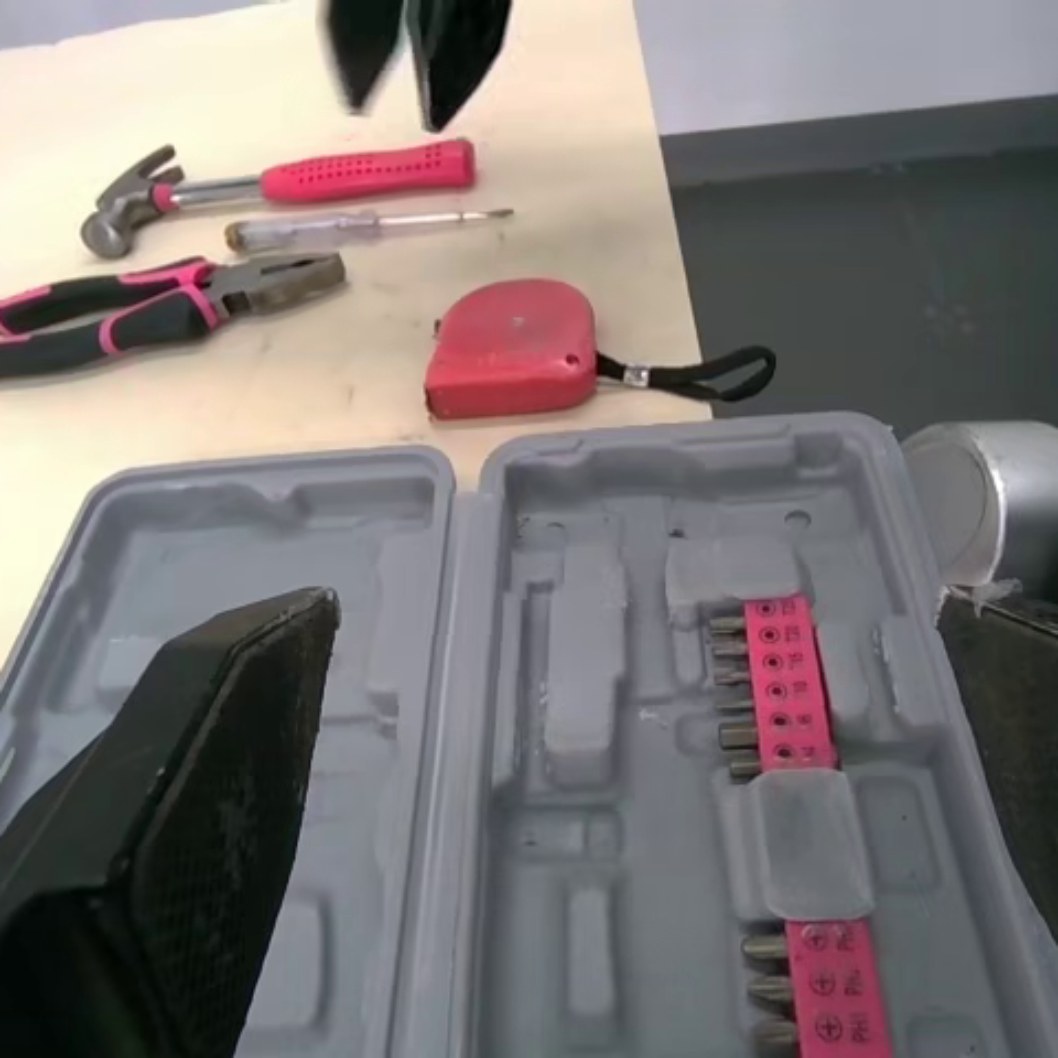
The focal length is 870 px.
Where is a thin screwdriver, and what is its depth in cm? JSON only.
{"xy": [366, 223], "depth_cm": 37.4}
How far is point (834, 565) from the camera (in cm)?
23.0
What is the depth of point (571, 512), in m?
0.260
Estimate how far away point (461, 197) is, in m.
0.395
